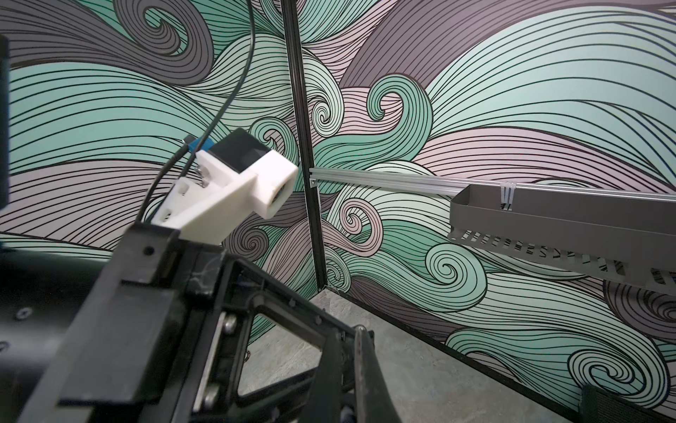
> Does pixel column 408, row 331 appear deeper in the image than pixel column 217, row 295?
yes
> Does pixel column 439, row 111 appear deeper in the image than pixel column 624, row 97?
yes
> How far is pixel column 504, row 140 from me, looking through this camera? A rough figure will do. Don't use digits.
four hundred twenty-six millimetres
> Looking at this photo, what's the depth of pixel column 617, row 373? A rough figure will do. Don't use digits.
four hundred ten millimetres
> If I drew a straight line from pixel column 624, row 97 to pixel column 617, row 373, how long would it be? A rough figure will do. Don't use digits.
four hundred twenty-seven millimetres
> Pixel column 89, row 42 — depth? A rough figure will do. Don't use digits.
three hundred ninety-one millimetres
> Estimate the real-world distance between pixel column 217, row 295 and pixel column 89, row 42. A rough figure will do. Don't use digits.
five hundred fifty-nine millimetres
